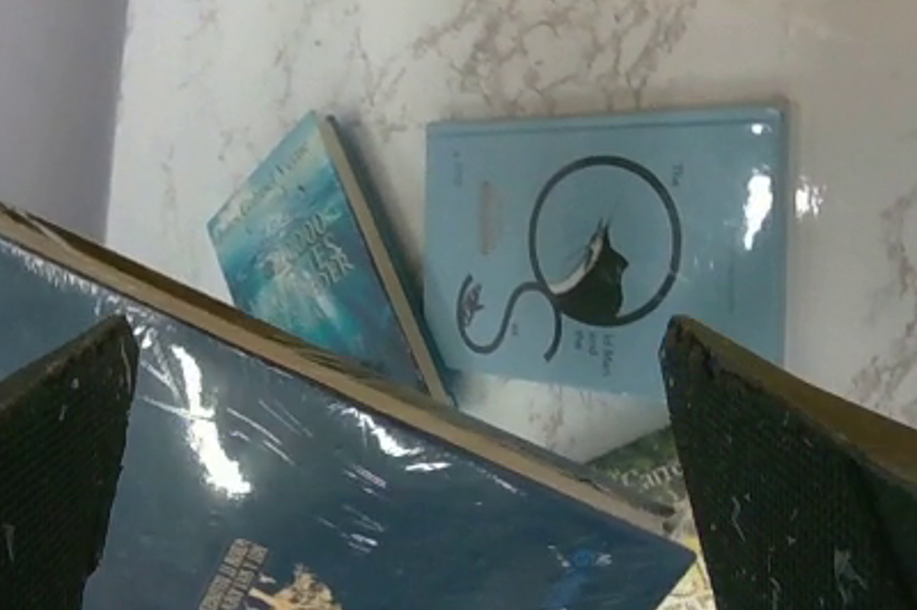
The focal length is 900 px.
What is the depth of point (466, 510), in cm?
23.6
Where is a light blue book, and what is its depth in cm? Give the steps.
Location: (576, 230)
Edges: (606, 115), (606, 388)
Apparent size = 388 − 115 = 273 px
Physical size ≈ 14.4 cm
Depth = focal length × physical size ÷ apparent size = 900 × 14.4 ÷ 273 = 47.5 cm
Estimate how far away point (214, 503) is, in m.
0.244
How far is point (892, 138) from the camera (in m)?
0.394
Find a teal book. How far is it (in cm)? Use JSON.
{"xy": [310, 260], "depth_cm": 59.3}
